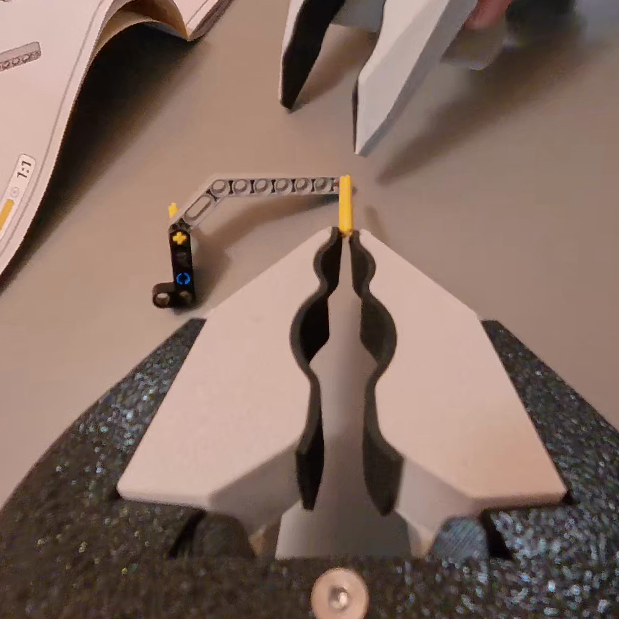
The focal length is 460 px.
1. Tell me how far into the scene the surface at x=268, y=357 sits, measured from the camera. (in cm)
8.9
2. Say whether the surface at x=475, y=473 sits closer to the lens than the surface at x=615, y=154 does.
Yep
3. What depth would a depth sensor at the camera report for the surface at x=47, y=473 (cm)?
7.1
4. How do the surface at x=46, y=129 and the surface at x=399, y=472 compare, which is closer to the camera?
surface at x=399, y=472
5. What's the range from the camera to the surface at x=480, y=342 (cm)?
8.9
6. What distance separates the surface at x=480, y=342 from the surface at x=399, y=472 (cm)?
3.3
